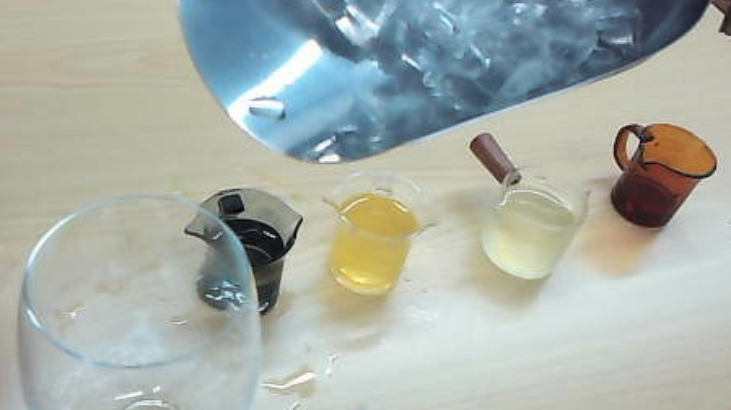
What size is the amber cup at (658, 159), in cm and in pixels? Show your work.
Actual size ≈ 7.9 cm
Opposite edges: (615, 206), (686, 130)
Apparent size = √((686 − 615)² + (206 − 130)²) = 104 px
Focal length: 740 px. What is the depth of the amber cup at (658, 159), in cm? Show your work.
Depth = focal length × actual size / apparent size = 740 × 7.9 / 104 = 56.2 cm
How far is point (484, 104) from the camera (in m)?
0.203
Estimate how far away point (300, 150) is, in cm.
18.1
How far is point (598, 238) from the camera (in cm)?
56.2
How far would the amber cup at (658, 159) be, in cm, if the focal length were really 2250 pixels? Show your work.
Depth = focal length × actual size / apparent size = 2250 × 7.9 / 104 = 170.9 cm
